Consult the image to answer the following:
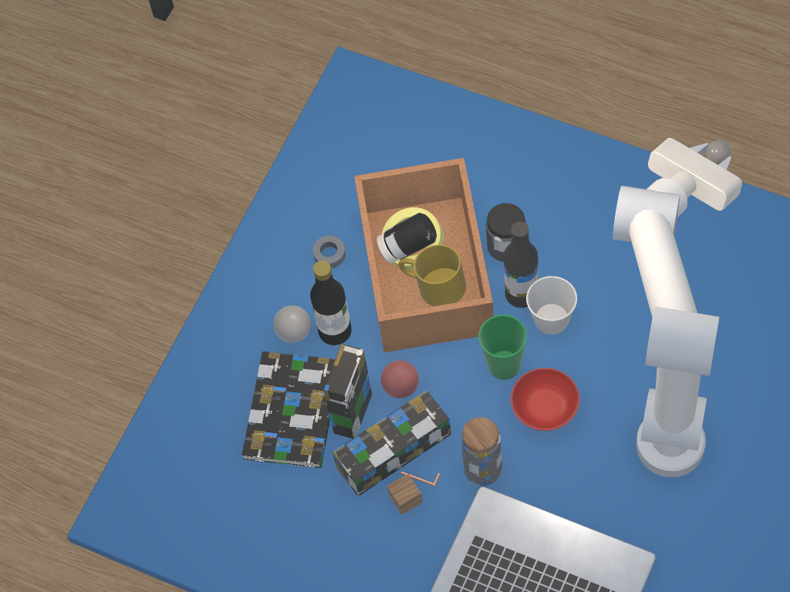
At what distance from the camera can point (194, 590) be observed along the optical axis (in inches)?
133.63

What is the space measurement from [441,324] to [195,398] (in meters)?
0.46

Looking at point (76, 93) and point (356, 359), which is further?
point (76, 93)

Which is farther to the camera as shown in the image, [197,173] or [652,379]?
[197,173]

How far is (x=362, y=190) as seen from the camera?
360.0 centimetres

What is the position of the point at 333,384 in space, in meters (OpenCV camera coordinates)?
(-0.102, 0.147, 3.358)

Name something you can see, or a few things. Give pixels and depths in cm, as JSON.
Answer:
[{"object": "jar", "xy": [406, 237], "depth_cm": 356.3}]

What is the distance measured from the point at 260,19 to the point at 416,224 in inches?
52.93

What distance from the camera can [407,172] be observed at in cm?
361.2

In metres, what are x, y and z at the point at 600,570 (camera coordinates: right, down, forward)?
(0.342, 0.456, 3.347)

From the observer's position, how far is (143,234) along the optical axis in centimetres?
448.6

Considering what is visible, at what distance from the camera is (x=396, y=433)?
3.43 m

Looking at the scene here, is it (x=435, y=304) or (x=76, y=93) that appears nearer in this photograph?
(x=435, y=304)

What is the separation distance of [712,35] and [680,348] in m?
1.83

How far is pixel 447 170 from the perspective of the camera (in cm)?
362.6

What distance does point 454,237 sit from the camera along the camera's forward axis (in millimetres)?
3676

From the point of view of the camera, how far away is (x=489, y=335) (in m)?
3.50

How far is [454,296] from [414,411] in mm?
236
